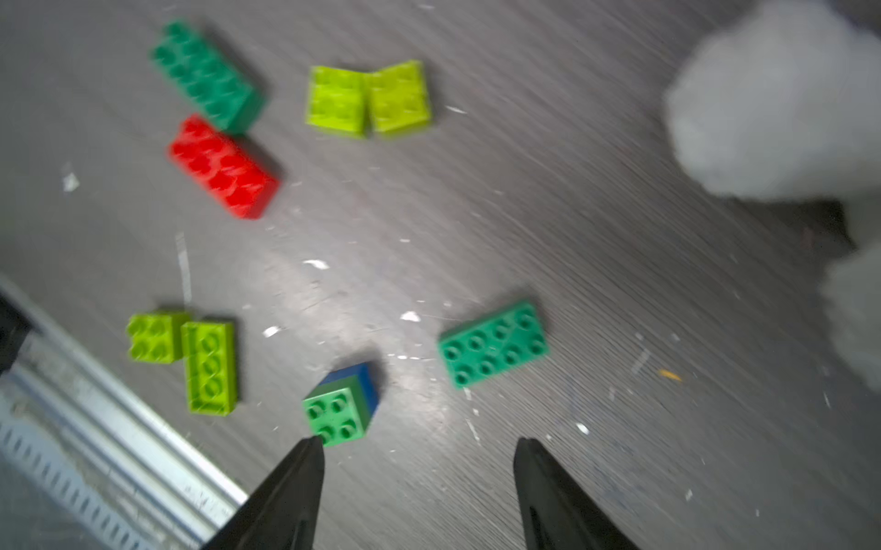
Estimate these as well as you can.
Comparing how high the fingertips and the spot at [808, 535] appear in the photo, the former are higher.
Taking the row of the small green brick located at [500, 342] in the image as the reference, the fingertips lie below it.
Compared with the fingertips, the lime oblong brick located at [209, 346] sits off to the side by 6.4 inches to the left.
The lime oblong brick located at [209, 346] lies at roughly 9.1 inches from the camera.
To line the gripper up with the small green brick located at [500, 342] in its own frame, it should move 1.8 inches to the right and 1.2 inches down.
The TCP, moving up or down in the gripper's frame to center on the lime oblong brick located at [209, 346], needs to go 2.3 inches down.
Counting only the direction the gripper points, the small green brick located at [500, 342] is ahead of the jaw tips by 3.6 inches.
